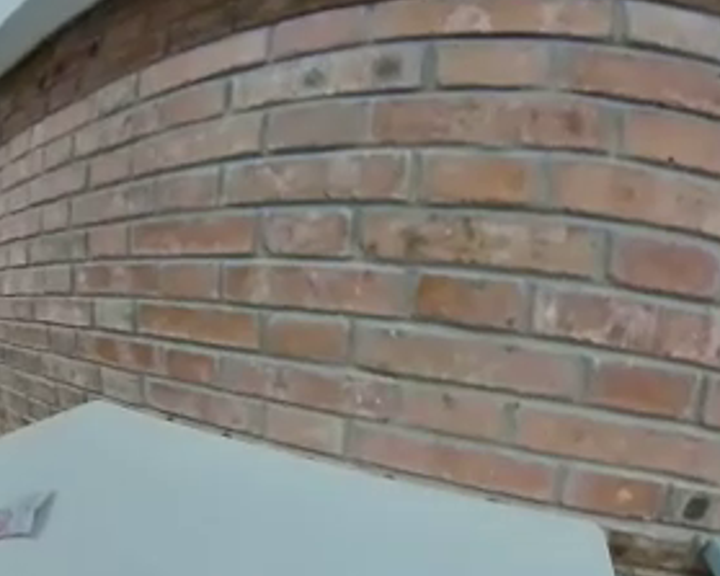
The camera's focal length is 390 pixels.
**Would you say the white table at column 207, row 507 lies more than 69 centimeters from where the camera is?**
no

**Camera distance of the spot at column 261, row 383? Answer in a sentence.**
The distance between the camera and the spot at column 261, row 383 comes out to 45.4 centimeters.

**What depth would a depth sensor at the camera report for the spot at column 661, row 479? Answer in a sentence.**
The image puts the spot at column 661, row 479 at a depth of 27.7 centimeters.

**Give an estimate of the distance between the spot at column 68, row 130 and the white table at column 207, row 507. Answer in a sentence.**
A string stretched from the spot at column 68, row 130 to the white table at column 207, row 507 would measure 61.4 centimeters.

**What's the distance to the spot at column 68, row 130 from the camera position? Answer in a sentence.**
From the look of it, the spot at column 68, row 130 is 55.7 centimeters from the camera.

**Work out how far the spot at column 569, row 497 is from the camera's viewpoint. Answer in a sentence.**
The scene depth at the spot at column 569, row 497 is 31.5 centimeters.

